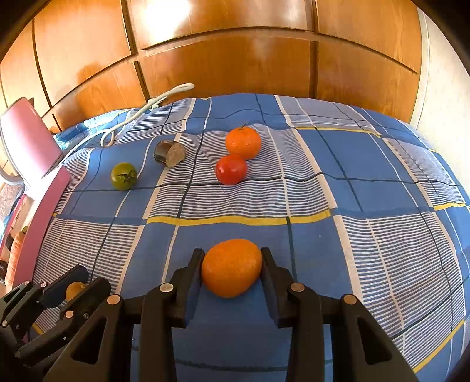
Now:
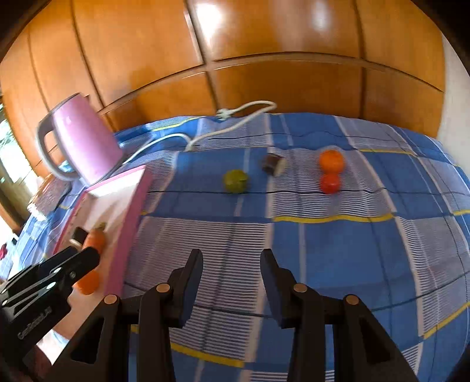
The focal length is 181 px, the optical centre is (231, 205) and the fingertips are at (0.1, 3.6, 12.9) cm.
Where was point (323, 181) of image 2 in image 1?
[219, 168]
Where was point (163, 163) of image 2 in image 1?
[80, 161]
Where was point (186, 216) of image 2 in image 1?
[79, 217]
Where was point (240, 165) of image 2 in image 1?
[142, 157]
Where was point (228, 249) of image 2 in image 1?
[97, 256]
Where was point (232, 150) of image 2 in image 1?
[139, 142]
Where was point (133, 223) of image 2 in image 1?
[44, 225]
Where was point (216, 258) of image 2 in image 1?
[87, 265]
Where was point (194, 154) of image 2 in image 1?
[103, 150]
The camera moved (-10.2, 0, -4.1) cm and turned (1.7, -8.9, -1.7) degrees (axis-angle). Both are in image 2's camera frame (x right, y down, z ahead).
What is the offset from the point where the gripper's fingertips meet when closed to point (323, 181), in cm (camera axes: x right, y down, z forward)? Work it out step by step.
In image 1: (219, 168)
Lens distortion: too large to triangulate
Estimated depth ≈ 20.7 cm
Right of the camera ≈ 11.8 cm
Down from the camera ≈ -3.0 cm
Offset = (right, down, depth) − fingertips = (11.8, -3.0, 20.7) − (0.1, 3.6, 12.9) = (11.7, -6.6, 7.8) cm
Between the fingers? no
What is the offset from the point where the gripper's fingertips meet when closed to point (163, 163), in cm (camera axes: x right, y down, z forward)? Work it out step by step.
In image 1: (80, 161)
Lens distortion: too large to triangulate
Estimated depth ≈ 32.2 cm
Right of the camera ≈ -13.0 cm
Down from the camera ≈ -8.0 cm
Offset = (right, down, depth) − fingertips = (-13.0, -8.0, 32.2) − (0.1, 3.6, 12.9) = (-13.1, -11.6, 19.3) cm
Between the fingers? no
